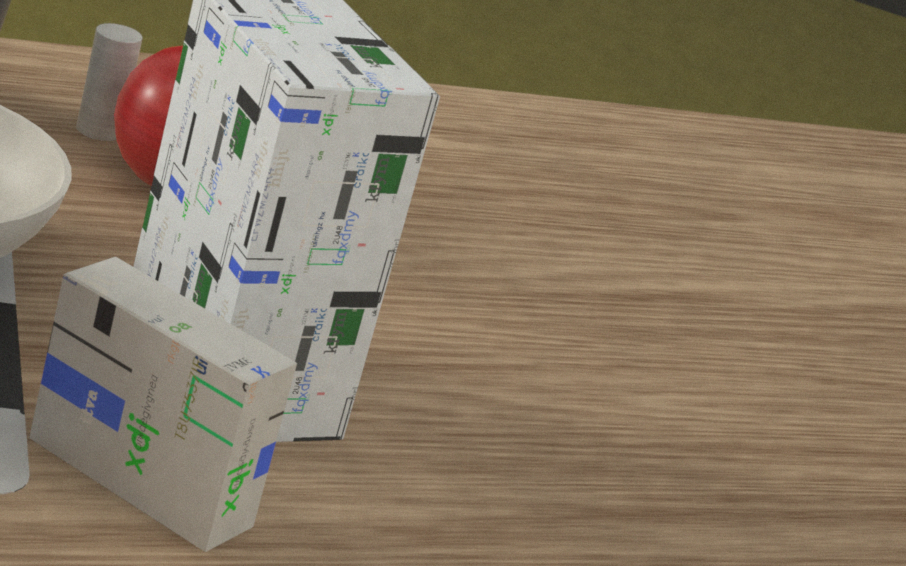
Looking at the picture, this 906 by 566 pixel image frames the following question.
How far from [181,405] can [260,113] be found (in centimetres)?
11.4

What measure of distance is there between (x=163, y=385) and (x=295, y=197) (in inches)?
3.49

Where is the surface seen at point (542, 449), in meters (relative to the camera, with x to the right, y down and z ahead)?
(0.038, 0.071, 0.908)

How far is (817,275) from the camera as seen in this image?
1.16 meters

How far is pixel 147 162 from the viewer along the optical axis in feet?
3.29

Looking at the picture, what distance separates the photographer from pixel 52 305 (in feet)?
2.97

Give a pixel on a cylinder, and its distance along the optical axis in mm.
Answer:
(107, 78), 1055 mm

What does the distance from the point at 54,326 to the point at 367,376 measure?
0.583 ft

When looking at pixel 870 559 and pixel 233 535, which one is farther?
pixel 870 559

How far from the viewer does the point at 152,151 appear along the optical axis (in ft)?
3.28

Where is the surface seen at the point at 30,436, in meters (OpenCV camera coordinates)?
(-0.160, 0.058, 0.808)

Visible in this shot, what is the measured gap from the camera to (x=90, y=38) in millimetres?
2865

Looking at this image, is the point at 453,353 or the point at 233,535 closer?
the point at 233,535

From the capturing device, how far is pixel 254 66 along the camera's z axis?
798 mm

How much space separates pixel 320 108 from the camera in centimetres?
78.3

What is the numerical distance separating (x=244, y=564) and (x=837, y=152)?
2.251ft

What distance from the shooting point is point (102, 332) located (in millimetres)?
775

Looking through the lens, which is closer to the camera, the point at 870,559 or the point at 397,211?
the point at 397,211
